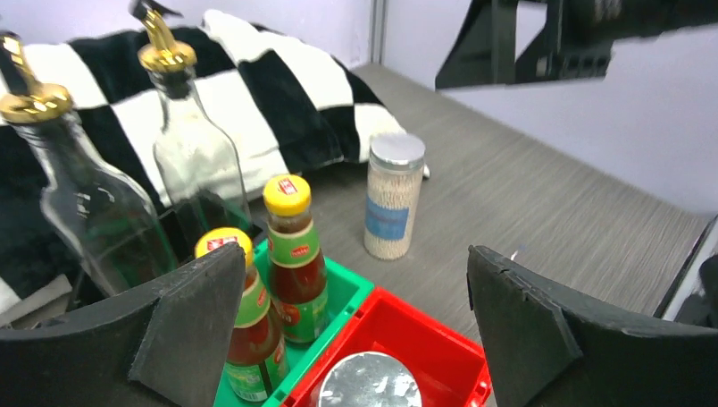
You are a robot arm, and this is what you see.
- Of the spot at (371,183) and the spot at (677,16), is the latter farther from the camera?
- Nope.
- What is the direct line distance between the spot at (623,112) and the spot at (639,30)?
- 17.0 inches.
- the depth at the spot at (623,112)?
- 23.1 inches.
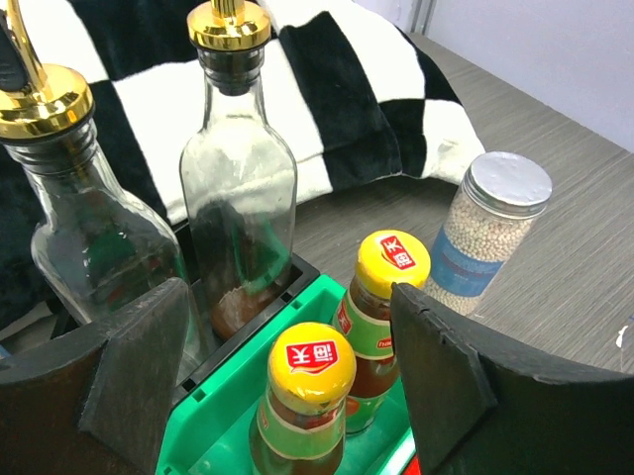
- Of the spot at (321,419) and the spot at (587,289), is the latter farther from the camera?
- Yep.
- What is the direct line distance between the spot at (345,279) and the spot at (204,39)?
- 11.2 inches.
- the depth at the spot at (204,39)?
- 6.7 inches.
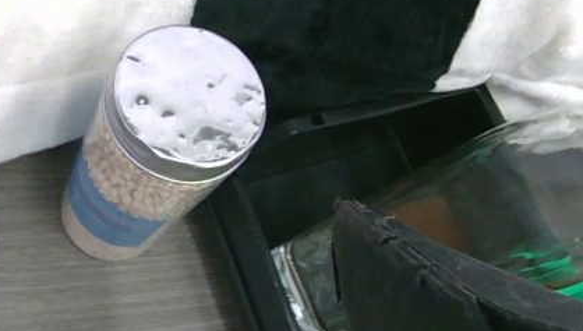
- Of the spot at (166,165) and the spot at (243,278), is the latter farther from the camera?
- Yep.
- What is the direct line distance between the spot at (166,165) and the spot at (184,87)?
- 1.1 inches.
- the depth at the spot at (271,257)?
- 12.5 inches.
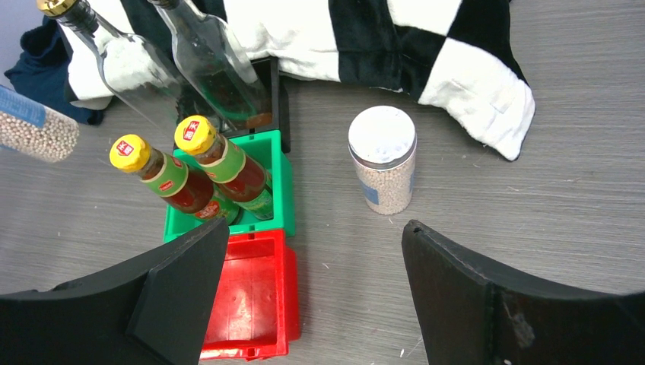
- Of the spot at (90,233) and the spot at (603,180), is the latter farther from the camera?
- Nope.
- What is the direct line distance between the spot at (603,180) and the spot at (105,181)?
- 26.8 inches.
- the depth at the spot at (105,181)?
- 20.7 inches.
